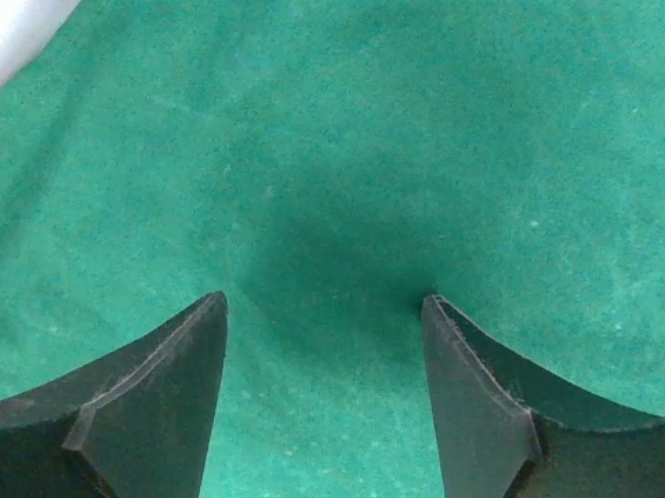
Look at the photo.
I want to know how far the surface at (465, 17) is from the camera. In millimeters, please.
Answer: Depth: 133 millimeters.
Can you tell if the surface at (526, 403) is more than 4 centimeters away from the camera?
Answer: yep
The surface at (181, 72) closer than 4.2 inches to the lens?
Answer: nope
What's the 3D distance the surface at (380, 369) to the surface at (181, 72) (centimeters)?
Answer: Straight line: 10.6 centimeters.
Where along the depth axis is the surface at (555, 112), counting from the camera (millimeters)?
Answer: It's roughly 134 millimeters from the lens.
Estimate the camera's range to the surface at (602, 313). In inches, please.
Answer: It's roughly 5.7 inches from the lens.
